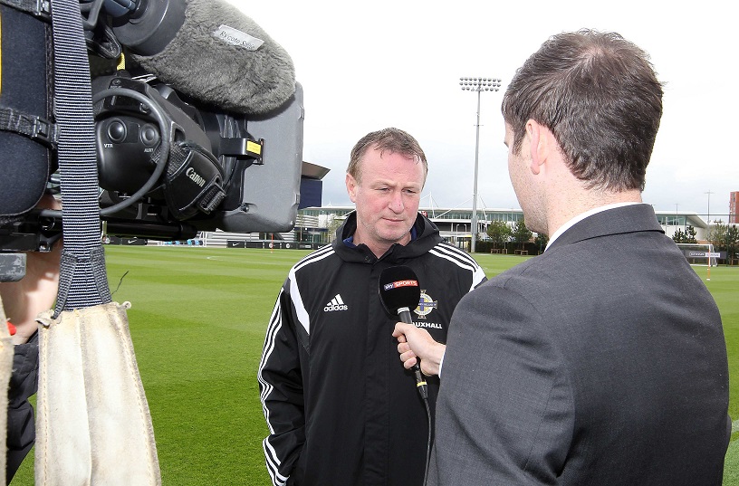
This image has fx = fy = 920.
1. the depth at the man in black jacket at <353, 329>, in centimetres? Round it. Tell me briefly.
About 199 cm from the camera.
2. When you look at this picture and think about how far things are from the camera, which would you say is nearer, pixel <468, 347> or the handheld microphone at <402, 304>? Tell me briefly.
Pixel <468, 347> is the nearer one.
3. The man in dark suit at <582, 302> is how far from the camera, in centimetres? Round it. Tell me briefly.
Somewhere near 112 cm.
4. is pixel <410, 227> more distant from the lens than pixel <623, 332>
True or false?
true
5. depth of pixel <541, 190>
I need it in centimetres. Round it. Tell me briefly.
I'd say 125 cm.
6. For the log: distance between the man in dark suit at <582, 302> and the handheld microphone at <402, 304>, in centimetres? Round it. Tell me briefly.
Looks like 81 cm.
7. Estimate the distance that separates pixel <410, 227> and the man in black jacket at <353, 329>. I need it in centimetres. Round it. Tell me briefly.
Straight line: 29 cm.
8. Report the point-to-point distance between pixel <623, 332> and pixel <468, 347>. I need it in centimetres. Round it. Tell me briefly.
Best guess: 19 cm.
